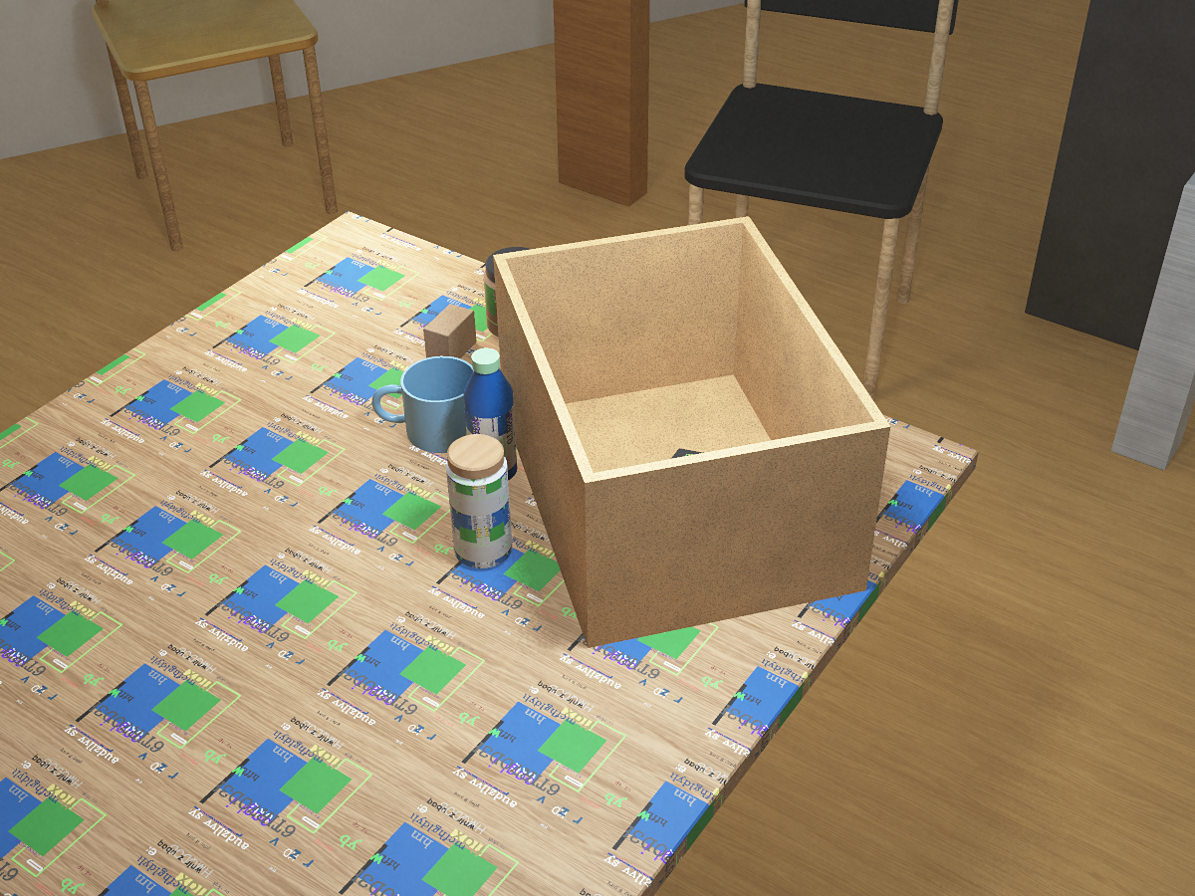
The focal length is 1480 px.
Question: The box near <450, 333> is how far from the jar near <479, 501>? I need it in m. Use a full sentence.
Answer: From the jar near <479, 501> to the box near <450, 333> it is 0.38 m.

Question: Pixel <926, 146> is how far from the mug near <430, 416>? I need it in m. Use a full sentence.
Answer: From the mug near <430, 416> to pixel <926, 146> it is 1.57 m.

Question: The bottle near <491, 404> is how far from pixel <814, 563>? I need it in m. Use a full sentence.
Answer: From pixel <814, 563> to the bottle near <491, 404> it is 0.39 m.

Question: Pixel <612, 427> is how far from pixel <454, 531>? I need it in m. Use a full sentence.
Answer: From pixel <454, 531> to pixel <612, 427> it is 0.28 m.

